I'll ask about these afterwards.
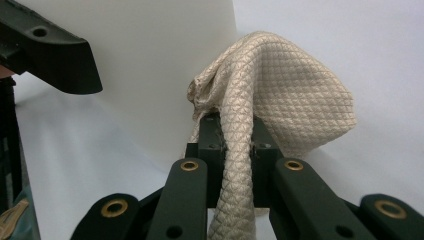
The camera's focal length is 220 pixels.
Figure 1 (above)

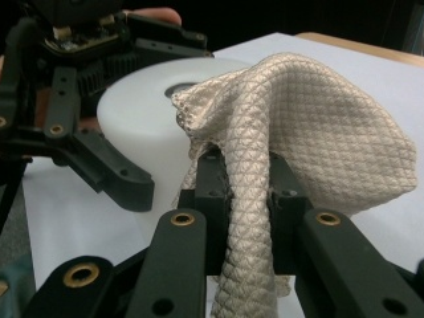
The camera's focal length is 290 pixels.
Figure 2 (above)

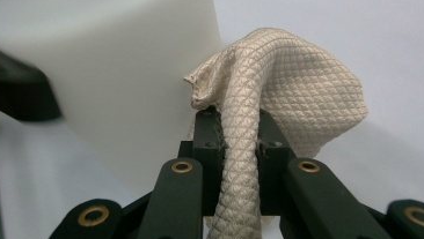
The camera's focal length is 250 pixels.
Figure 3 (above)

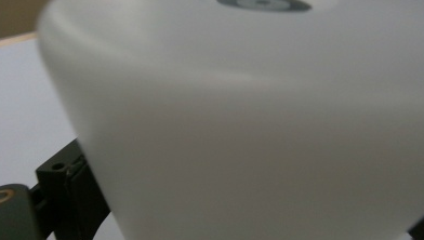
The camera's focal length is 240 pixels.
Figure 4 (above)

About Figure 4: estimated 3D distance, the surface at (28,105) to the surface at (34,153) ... 7.0 cm
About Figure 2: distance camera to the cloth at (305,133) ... 10.2 cm
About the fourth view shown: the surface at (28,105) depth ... 22.1 cm
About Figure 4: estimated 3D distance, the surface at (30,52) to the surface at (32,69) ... 5.6 cm
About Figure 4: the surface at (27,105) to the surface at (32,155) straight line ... 7.3 cm
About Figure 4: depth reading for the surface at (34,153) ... 17.6 cm
